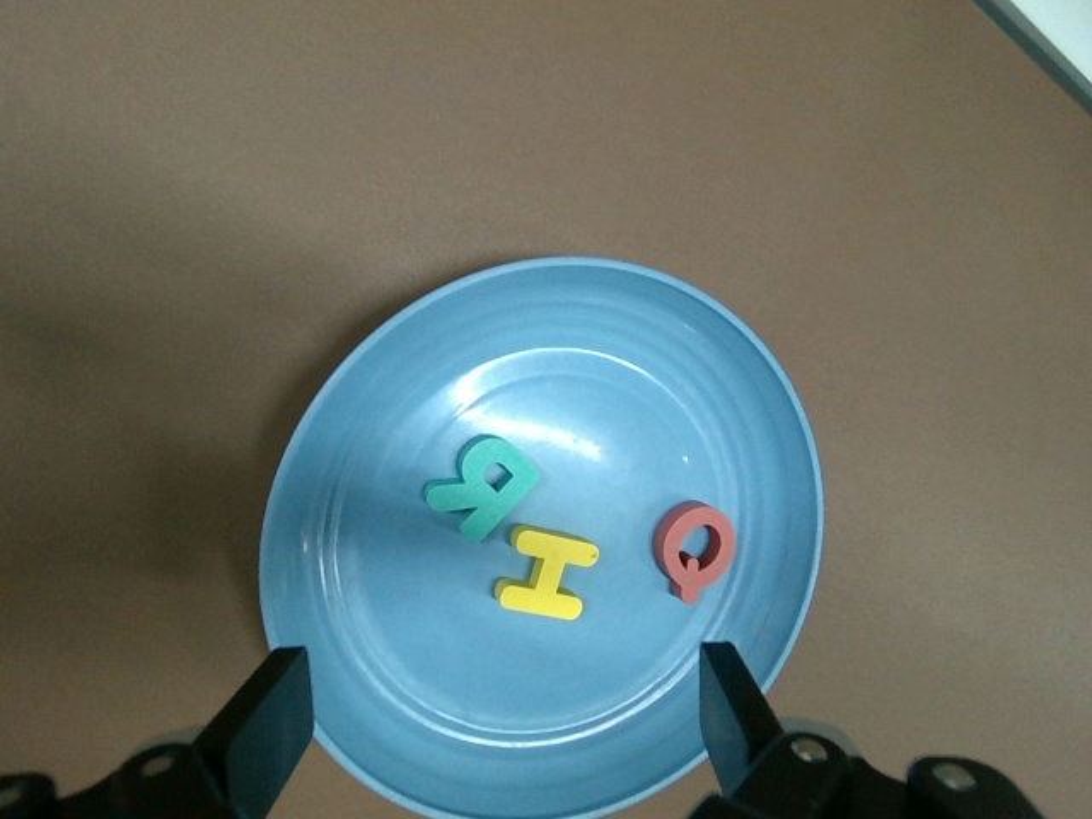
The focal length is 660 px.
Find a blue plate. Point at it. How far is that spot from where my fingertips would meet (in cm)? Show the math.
Where the fingertips would meet: pixel (506, 652), depth ≈ 16.4 cm
Blue plate: pixel (394, 685), depth ≈ 22.4 cm
Forward = object depth − fingertip depth = 22.4 − 16.4 = 6.0 cm
Right of the fingertips ≈ -4.2 cm
Down from the fingertips ≈ 3.3 cm
Distance = √(forward² + right² + down²) = √(6.0² + (-4.2)² + 3.3²) = 8.0 cm
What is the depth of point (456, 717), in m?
0.233
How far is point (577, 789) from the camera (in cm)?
23.7
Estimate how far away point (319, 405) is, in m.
0.189
